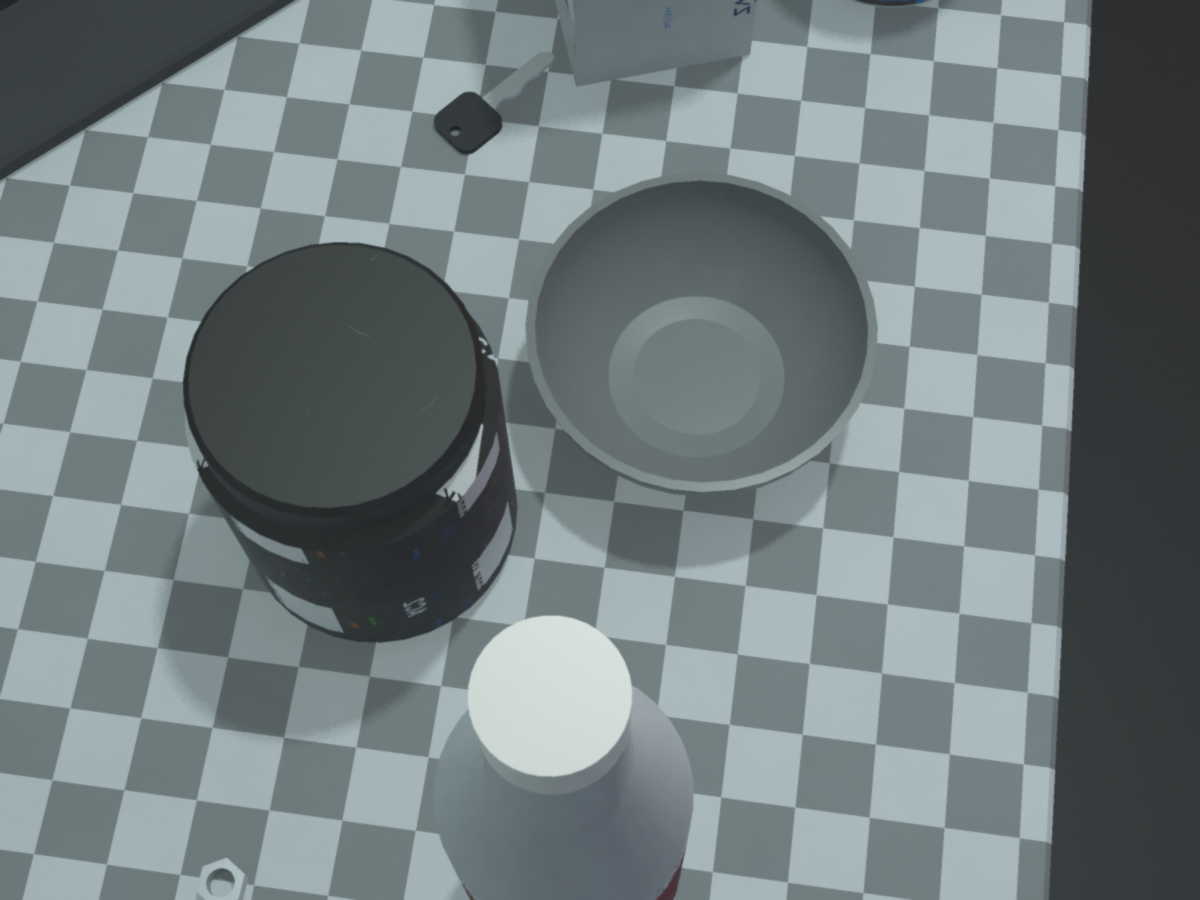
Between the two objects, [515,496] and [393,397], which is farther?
[515,496]

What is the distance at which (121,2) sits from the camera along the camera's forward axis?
2.147 feet

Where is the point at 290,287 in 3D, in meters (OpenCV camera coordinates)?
(-0.084, -0.044, 0.495)

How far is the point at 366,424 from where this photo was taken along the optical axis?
18.88 inches

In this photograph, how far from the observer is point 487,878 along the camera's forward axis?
0.40 m

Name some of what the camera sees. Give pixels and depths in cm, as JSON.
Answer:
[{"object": "key", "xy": [482, 111], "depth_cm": 64.5}, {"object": "jar", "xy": [354, 439], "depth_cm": 47.8}]

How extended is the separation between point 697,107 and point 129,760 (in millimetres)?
294

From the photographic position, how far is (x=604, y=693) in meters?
0.33

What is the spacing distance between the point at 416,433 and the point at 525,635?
0.15 metres

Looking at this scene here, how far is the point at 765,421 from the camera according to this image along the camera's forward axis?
599 millimetres

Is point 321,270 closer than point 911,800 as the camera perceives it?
Yes

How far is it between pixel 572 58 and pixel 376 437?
21.8 cm

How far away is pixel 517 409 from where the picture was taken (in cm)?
60.6

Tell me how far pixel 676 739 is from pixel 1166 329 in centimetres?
127.2

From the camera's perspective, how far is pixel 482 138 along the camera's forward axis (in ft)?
2.10

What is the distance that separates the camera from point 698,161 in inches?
25.19

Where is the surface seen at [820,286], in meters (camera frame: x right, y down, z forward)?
(0.072, -0.053, 0.595)

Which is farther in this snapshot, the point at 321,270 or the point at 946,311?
the point at 946,311
